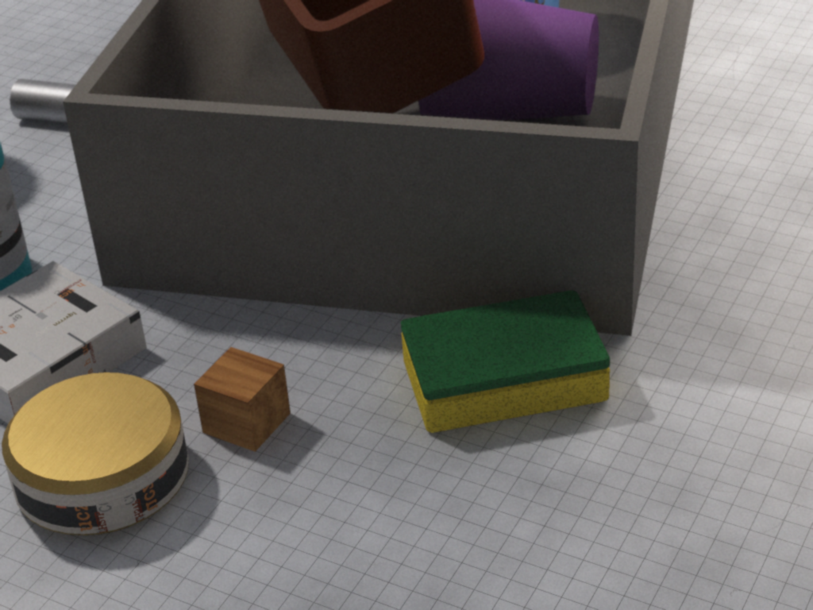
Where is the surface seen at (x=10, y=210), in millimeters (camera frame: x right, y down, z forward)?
(-220, -53, 875)

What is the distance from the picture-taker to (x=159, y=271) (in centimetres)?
88.1

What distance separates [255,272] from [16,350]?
0.447ft

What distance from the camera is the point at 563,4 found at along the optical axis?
1.135 m

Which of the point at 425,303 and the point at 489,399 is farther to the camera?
the point at 425,303

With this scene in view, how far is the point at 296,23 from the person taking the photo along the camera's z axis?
86.4cm

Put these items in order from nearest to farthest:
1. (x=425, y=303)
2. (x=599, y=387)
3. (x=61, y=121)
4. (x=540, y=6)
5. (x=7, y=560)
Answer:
(x=7, y=560)
(x=599, y=387)
(x=425, y=303)
(x=540, y=6)
(x=61, y=121)

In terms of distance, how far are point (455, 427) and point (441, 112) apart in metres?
0.264

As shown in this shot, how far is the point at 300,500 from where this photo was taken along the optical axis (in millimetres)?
749

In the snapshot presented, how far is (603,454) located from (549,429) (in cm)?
3.2

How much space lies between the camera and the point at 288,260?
0.855 meters

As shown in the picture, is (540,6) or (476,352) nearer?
(476,352)

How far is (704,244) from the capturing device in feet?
2.939

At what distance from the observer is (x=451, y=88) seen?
958 millimetres

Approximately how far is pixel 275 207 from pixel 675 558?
283 mm

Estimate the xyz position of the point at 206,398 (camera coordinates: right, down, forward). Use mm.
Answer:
(-98, 46, 774)

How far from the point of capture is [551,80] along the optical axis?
3.112 feet
